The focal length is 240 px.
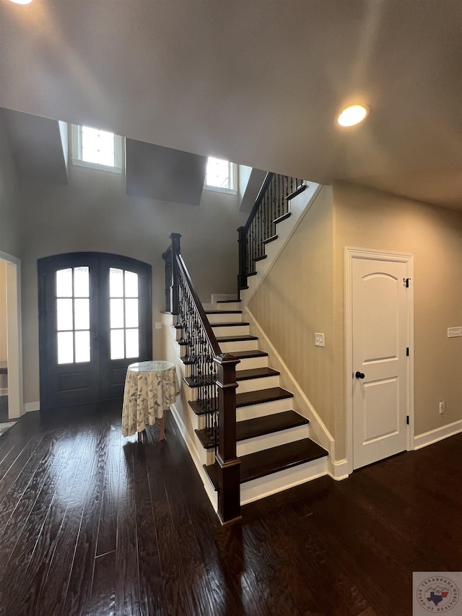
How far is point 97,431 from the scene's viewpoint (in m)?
3.08

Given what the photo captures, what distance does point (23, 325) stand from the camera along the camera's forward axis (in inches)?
146

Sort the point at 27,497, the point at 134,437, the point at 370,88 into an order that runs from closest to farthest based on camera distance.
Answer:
the point at 370,88
the point at 27,497
the point at 134,437

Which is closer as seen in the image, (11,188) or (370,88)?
(370,88)

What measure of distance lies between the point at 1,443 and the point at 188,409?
2205 mm

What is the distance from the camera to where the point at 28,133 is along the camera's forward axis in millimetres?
3416

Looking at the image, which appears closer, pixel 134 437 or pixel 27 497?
pixel 27 497

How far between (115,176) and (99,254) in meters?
1.40

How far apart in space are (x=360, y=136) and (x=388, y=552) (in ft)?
8.82

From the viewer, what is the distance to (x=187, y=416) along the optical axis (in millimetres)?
2746

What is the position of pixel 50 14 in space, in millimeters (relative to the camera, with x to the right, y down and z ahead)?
(-693, -1127, 938)

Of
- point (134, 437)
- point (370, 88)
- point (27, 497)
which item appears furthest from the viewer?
point (134, 437)

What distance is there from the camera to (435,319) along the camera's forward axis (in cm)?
286

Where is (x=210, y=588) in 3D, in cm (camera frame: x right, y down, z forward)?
(-11, 154, 134)

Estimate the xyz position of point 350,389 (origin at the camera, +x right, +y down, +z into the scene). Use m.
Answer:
(1.11, 0.76, 2.27)

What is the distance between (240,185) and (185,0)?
14.6 ft

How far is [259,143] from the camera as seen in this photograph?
66.3 inches

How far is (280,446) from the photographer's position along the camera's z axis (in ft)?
7.64

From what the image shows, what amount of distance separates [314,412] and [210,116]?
99.9 inches

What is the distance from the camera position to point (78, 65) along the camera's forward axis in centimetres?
112

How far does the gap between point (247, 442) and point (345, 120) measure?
8.24 ft

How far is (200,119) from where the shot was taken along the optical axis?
1.45 metres

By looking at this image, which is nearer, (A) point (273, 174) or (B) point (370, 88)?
(B) point (370, 88)
